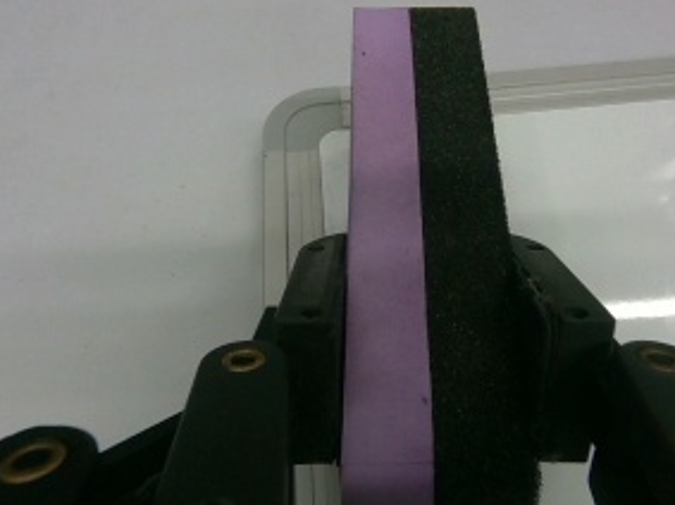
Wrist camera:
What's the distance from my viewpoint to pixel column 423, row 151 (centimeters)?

8.6 centimeters

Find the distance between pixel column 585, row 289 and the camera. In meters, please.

0.074 meters

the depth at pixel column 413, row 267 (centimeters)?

7.7 centimeters

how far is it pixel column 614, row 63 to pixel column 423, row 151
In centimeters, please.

12.4 centimeters

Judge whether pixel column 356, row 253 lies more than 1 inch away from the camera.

yep

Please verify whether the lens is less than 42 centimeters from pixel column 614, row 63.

yep

